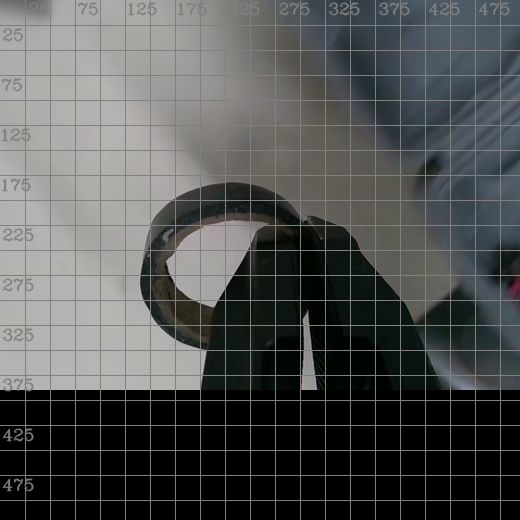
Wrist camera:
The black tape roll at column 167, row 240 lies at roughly 0.074m from the camera.
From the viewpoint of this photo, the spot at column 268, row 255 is 0.076m away.
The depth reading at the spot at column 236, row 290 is 0.070m.
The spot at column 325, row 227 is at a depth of 0.085m.
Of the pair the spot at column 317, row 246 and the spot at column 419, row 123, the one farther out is the spot at column 419, row 123.
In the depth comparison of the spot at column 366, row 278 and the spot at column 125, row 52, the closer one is the spot at column 366, row 278.
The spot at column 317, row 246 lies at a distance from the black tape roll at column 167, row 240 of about 0.032m.
